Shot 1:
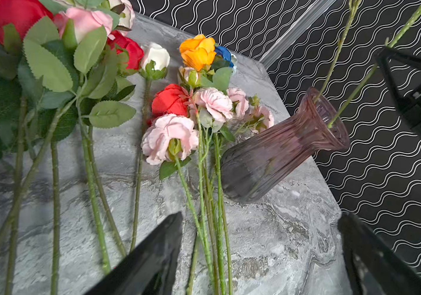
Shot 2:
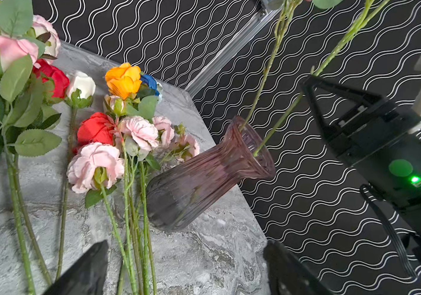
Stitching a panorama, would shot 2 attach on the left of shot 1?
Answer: no
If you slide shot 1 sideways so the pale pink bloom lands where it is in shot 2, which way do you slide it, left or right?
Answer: left
